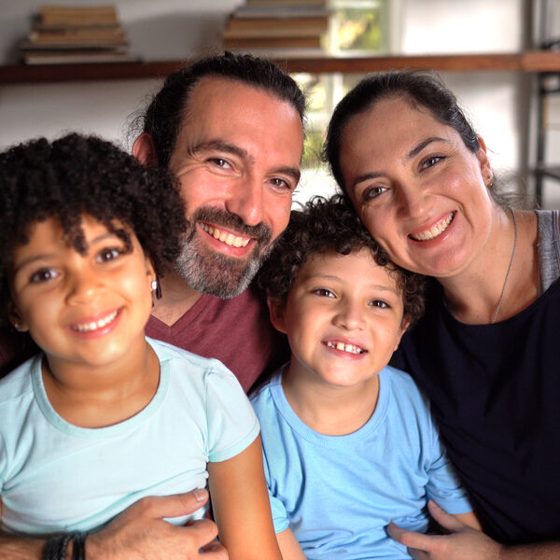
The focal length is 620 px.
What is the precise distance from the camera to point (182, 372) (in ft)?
4.14

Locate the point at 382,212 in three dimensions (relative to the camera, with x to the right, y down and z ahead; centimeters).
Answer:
(24, -16, 145)

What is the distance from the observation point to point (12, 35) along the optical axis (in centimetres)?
334

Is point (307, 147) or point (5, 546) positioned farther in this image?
point (307, 147)

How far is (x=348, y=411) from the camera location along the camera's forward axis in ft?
5.00

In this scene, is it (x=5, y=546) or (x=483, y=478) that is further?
(x=483, y=478)

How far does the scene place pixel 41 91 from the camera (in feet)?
11.3

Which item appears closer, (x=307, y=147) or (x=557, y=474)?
(x=557, y=474)

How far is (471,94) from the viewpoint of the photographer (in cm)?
362

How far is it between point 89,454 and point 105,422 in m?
0.06

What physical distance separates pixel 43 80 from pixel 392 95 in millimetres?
2100

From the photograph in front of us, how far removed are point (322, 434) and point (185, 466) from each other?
1.36 ft

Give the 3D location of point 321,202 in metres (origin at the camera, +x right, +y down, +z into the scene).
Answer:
(0.11, -0.21, 1.67)

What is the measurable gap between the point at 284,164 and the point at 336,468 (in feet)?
2.43

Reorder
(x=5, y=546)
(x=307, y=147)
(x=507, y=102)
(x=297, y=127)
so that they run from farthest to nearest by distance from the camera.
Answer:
1. (x=507, y=102)
2. (x=307, y=147)
3. (x=297, y=127)
4. (x=5, y=546)

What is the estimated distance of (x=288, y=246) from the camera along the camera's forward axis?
1560mm

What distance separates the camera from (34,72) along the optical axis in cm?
294

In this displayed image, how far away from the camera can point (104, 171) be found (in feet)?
3.56

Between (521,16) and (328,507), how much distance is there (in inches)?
127

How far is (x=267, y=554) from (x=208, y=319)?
56 cm

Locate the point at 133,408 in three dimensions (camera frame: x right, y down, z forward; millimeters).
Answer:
(-277, 243, 1171)

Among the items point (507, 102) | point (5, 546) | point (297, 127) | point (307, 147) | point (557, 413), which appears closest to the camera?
point (5, 546)

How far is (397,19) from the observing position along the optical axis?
360 centimetres
